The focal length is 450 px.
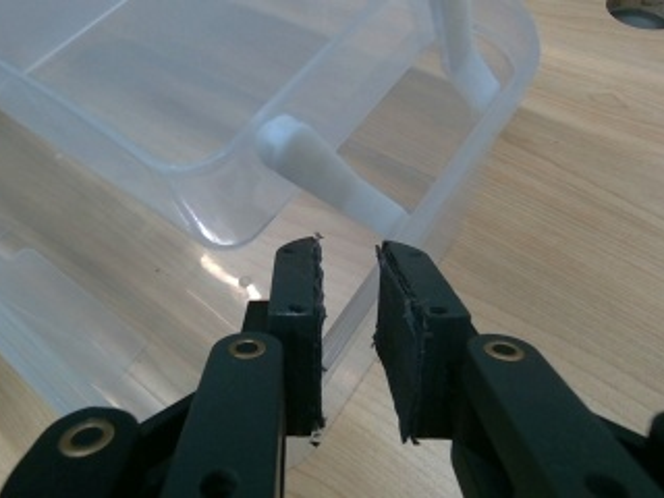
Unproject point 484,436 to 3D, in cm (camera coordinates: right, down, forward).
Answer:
(2.2, 2.7, 6.7)

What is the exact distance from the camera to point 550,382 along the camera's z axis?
0.064m

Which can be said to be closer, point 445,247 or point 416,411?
point 416,411

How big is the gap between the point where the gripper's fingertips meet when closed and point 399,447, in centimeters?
10.5

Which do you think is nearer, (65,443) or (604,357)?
(65,443)

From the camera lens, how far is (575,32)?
30.9 centimetres

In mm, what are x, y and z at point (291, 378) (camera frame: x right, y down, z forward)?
(-7, 23, 79)

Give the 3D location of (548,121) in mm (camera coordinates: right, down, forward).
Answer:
(127, -75, 270)

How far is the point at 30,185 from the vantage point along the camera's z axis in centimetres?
27.0

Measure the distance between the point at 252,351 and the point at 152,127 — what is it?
0.795 feet

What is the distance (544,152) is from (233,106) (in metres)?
0.185

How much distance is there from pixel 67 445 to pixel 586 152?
0.912 feet

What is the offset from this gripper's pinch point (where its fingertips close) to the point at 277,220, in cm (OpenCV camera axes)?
(-3.3, -2.4, 13.2)

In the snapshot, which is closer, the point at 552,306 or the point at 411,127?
the point at 552,306

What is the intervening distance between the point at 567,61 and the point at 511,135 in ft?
0.253

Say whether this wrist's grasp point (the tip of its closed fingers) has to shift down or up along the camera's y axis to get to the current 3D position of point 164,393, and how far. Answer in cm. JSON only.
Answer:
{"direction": "down", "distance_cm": 5.7}

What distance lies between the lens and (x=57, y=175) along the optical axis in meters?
0.273

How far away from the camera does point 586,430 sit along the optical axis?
0.180 feet

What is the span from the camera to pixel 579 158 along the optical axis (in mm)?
255

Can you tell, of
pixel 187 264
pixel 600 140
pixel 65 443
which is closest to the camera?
pixel 65 443

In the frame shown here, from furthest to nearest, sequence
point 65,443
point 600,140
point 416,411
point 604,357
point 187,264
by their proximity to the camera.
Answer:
point 600,140, point 187,264, point 604,357, point 416,411, point 65,443

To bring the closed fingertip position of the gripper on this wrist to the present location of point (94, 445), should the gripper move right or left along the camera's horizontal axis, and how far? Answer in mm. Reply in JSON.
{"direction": "left", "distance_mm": 33}

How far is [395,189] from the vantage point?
25.1cm

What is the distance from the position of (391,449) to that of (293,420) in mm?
120

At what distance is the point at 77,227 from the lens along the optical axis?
25.1 centimetres

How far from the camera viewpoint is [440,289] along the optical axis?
8.5 centimetres

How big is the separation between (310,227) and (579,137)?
16.2 cm
